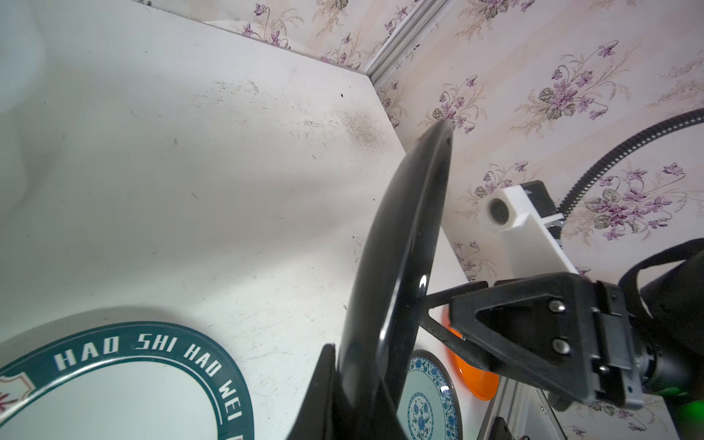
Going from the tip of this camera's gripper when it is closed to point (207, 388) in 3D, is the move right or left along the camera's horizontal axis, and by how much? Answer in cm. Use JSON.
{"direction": "left", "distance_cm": 11.4}

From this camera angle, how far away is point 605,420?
521 millimetres

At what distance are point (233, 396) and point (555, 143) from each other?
25.52 inches

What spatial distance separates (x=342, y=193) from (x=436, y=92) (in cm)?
40.2

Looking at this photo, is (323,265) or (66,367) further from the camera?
(323,265)

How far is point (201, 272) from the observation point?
0.777ft

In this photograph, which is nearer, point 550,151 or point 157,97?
point 157,97

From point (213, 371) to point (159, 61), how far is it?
325 millimetres

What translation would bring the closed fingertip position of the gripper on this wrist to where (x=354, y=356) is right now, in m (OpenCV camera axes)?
(0.002, -0.013, -0.025)

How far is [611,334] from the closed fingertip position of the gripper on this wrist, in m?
0.15

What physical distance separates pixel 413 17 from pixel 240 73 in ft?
1.48

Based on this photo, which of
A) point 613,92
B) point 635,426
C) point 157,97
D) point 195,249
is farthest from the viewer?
point 635,426

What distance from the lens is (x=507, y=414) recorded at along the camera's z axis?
46.5 centimetres

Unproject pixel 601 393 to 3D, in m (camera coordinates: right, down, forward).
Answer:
(0.139, 0.091, 0.135)

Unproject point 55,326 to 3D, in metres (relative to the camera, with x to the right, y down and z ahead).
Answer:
(-0.202, 0.071, 0.170)

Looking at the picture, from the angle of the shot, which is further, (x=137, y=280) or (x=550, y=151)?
(x=550, y=151)

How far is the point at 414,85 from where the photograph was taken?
25.39 inches

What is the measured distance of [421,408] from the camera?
34.0cm

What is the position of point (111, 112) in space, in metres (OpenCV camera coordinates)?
(-0.231, -0.096, 0.240)

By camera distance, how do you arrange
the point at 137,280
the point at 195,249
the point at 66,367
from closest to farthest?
the point at 66,367 < the point at 137,280 < the point at 195,249

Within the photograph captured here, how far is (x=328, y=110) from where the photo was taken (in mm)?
468

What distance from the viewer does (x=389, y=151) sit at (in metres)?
0.56

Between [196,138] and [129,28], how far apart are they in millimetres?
143

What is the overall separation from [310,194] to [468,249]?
479 mm

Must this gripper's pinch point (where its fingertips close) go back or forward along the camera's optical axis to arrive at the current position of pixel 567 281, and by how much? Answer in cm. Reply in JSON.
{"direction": "forward", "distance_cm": 5.1}

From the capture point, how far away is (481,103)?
21.98 inches

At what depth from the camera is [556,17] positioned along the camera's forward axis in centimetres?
45.4
